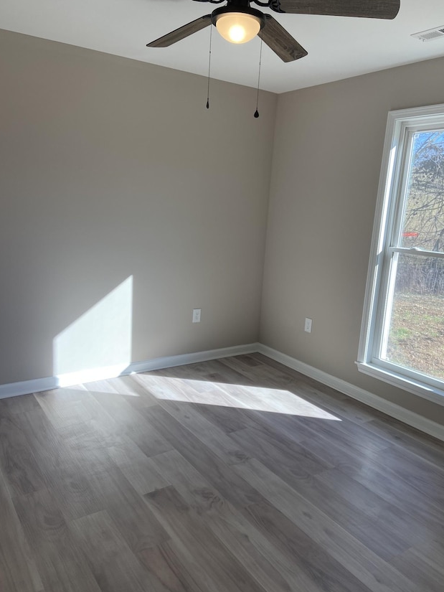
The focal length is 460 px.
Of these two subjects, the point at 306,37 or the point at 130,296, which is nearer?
the point at 306,37

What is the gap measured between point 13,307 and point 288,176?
7.84 ft

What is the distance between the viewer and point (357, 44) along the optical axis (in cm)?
260

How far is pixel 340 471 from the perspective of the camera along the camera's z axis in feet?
8.20

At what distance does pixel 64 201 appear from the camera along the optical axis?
311 cm

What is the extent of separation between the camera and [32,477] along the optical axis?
7.51 ft

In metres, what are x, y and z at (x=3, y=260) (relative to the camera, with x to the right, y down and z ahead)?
(-1.40, -0.23, 2.95)

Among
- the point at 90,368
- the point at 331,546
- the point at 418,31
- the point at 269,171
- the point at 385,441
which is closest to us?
the point at 331,546

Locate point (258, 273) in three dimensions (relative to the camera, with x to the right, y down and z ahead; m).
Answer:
(0.33, -0.21, 4.23)

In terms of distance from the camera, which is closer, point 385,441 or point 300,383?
point 385,441

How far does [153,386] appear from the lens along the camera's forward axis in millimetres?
3430

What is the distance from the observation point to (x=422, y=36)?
2.42m

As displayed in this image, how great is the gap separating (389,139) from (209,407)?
7.09ft

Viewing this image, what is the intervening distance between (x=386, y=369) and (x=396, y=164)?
1.41 metres

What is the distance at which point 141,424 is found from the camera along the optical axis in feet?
9.37

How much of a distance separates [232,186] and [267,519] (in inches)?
104

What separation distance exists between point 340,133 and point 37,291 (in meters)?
2.45

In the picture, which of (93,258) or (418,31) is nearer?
(418,31)

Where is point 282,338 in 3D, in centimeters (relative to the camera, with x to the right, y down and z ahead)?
(54, 38, 411)

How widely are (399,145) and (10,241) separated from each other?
2.62 m

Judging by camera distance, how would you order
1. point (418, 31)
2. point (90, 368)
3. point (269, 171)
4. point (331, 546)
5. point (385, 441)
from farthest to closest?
point (269, 171)
point (90, 368)
point (385, 441)
point (418, 31)
point (331, 546)

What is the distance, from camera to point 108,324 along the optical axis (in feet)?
11.4

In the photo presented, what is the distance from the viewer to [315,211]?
145 inches
